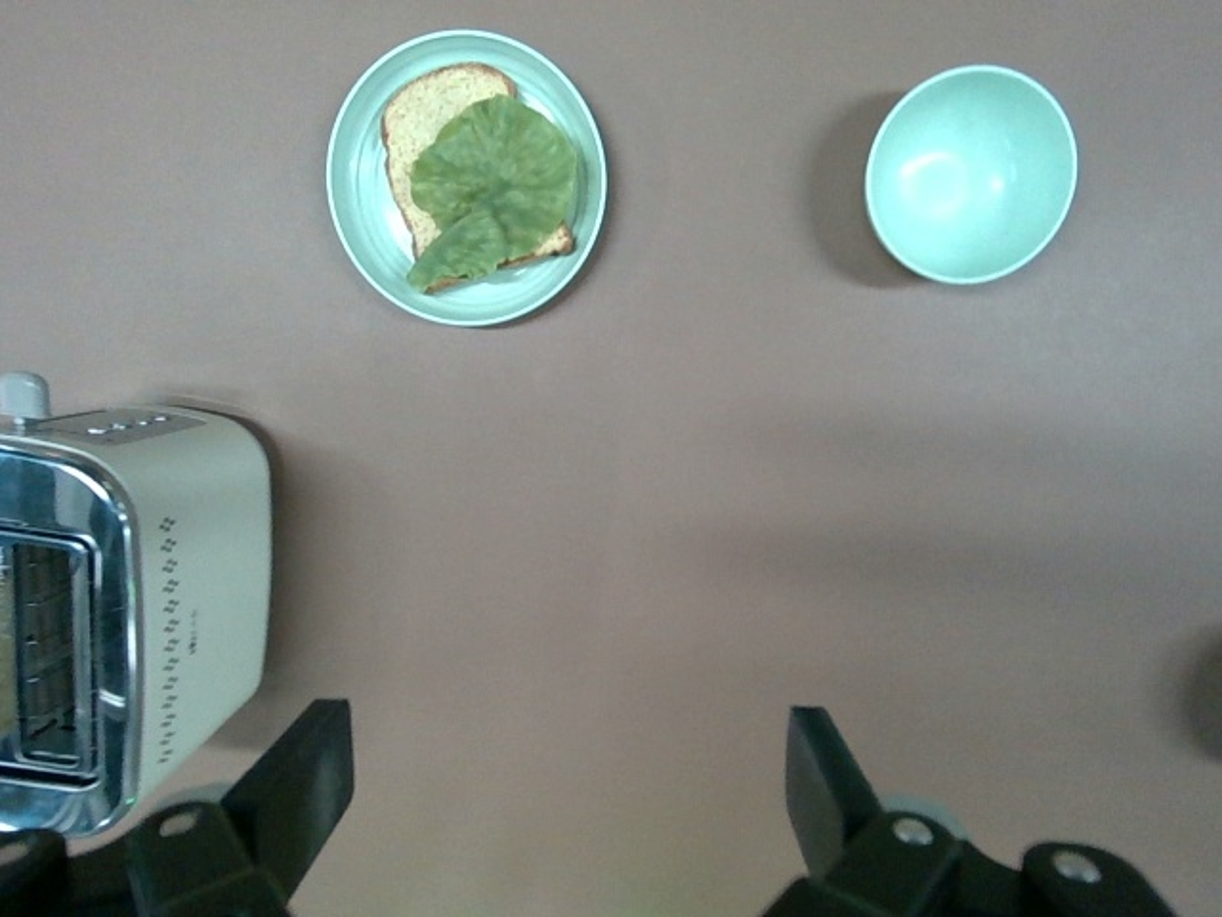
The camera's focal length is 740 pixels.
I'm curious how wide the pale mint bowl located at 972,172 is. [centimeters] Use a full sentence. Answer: The width across the pale mint bowl located at 972,172 works out to 13.6 cm.
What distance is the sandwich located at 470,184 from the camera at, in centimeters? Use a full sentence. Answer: From the lens, the sandwich located at 470,184 is about 51.3 cm away.
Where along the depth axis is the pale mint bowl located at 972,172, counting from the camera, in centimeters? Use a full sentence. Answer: In this image, the depth of the pale mint bowl located at 972,172 is roughly 52.1 cm.
